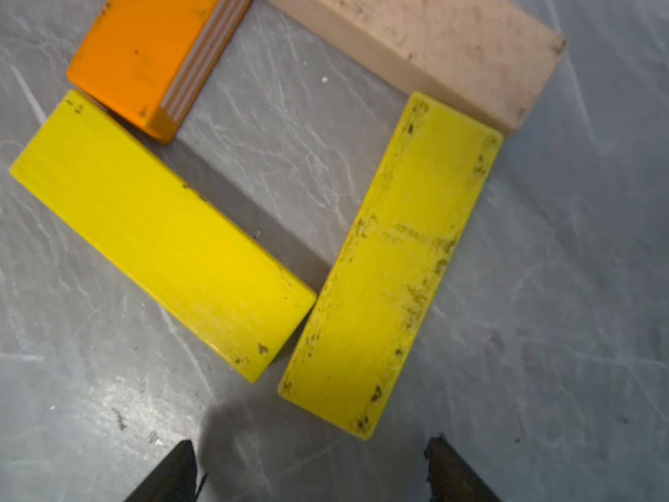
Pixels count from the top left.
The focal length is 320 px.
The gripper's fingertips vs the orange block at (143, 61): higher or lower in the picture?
In the picture, the gripper's fingertips appear lower than the orange block at (143, 61).
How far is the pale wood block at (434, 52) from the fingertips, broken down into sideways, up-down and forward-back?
3 cm right, 10 cm up and 4 cm forward in the gripper frame.
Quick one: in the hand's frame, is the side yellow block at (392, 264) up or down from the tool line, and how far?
The TCP, moving up or down in the tool frame to center on the side yellow block at (392, 264), needs to go 5 cm up.
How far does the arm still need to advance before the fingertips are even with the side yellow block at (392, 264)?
I'd say 2 cm.
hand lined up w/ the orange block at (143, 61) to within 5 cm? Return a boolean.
False
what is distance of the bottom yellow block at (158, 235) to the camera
Maybe 9 cm.
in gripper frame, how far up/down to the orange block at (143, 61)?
The gripper's vertical error to the orange block at (143, 61), expressed in its own frame, is 10 cm up.
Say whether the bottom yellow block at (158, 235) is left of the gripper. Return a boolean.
True
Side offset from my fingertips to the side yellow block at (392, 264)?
It's 2 cm right.
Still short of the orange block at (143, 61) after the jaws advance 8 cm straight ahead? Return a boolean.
False
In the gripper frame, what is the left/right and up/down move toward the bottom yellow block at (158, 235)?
The in-plane displacement from the gripper axis to the bottom yellow block at (158, 235) amounts to 4 cm left and 6 cm up.
